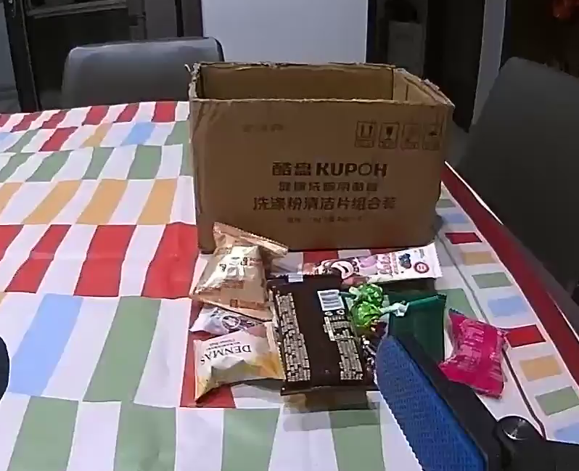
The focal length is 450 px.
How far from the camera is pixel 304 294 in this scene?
339 mm

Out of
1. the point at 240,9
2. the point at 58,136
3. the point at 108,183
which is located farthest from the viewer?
the point at 240,9

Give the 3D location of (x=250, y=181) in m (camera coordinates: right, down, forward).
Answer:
(-0.033, -0.046, 0.379)

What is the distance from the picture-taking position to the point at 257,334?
302 mm

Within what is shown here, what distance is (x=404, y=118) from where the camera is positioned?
0.362m

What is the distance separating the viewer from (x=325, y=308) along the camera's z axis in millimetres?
324

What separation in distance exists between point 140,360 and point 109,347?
29mm

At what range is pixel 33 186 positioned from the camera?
0.513m

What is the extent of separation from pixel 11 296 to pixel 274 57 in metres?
1.375

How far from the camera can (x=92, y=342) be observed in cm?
31.3

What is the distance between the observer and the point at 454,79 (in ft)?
10.122

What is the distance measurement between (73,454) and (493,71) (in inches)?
113.25

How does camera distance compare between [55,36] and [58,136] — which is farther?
[55,36]

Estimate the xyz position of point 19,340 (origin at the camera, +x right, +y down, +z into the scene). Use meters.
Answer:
(-0.209, 0.088, 0.301)

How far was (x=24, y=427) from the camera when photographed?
239 millimetres

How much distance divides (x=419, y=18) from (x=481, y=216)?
3504 mm

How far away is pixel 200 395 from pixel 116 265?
0.173 meters

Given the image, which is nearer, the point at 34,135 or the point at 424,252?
the point at 424,252

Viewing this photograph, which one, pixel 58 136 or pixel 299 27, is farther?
pixel 299 27

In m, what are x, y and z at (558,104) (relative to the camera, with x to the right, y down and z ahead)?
(0.549, -0.238, 0.743)

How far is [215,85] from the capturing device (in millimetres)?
465

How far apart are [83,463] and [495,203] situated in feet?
3.027

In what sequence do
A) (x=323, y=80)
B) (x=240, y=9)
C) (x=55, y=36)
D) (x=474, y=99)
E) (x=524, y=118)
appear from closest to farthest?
(x=323, y=80)
(x=524, y=118)
(x=240, y=9)
(x=474, y=99)
(x=55, y=36)
